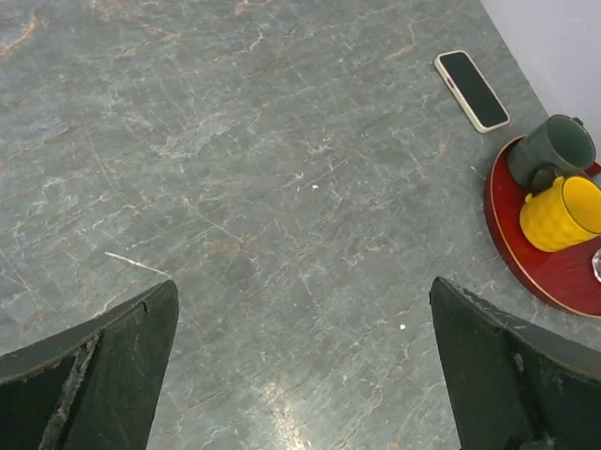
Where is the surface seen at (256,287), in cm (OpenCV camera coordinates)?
(-4.9, 6.9, 48.9)

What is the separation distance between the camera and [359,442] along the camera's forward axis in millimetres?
459

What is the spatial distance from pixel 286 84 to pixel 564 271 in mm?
489

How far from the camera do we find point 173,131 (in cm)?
53.1

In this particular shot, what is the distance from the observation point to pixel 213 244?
49.2 centimetres

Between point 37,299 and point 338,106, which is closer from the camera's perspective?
point 37,299

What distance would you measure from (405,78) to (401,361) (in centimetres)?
43.7

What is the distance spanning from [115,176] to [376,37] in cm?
46.6

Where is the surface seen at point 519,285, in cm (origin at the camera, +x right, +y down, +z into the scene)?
(30.7, 8.5, 60.9)

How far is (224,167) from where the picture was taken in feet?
1.751

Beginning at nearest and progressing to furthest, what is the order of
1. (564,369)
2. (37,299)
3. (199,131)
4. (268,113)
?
(564,369) < (37,299) < (199,131) < (268,113)

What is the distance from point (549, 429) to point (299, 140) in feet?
1.744

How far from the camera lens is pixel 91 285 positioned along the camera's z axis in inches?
17.21

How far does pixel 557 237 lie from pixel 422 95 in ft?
0.956

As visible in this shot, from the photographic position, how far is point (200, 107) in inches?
21.88

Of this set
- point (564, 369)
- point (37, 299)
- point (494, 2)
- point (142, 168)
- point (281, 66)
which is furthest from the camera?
point (494, 2)

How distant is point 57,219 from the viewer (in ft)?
1.479

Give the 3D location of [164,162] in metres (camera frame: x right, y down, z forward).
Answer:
(-0.156, -0.072, 0.512)

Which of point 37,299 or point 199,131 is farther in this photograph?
point 199,131

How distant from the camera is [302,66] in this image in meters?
0.635

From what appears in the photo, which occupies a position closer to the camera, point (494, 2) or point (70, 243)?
point (70, 243)

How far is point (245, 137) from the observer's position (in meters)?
0.559

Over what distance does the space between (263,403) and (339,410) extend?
0.272ft
